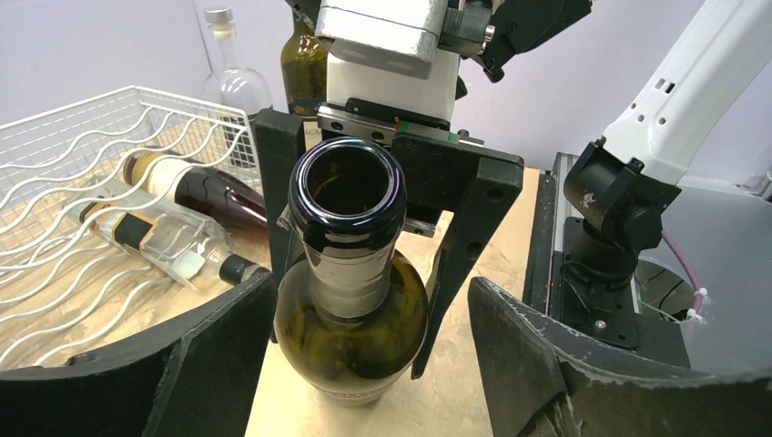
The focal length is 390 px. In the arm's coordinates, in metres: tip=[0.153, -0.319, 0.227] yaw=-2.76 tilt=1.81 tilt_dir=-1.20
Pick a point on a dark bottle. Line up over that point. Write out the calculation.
Dark bottle: at (214, 194)
Where the gripper would land: (374, 324)
Error right in the picture: about -0.206 m
Error up in the picture: about 0.295 m
Picture right, in the arm's axes = (cos(yaw), sin(yaw)) = (cos(-2.76), sin(-2.76)) = (-0.928, -0.372)
Picture up, in the arm's axes = (-sin(yaw), cos(yaw)) = (0.372, -0.928)
Move = error right * picture right + error up * picture up = -0.206 * (-0.928, -0.372) + 0.295 * (0.372, -0.928) = (0.301, -0.197) m
New position = tip + move = (0.153, -0.319) + (0.301, -0.197) = (0.454, -0.516) m
Distance to move = sqrt(0.301^2 + (-0.197)^2) = 0.360 m
Lined up already (within 0.02 m)? 0.360 >= 0.02, so no
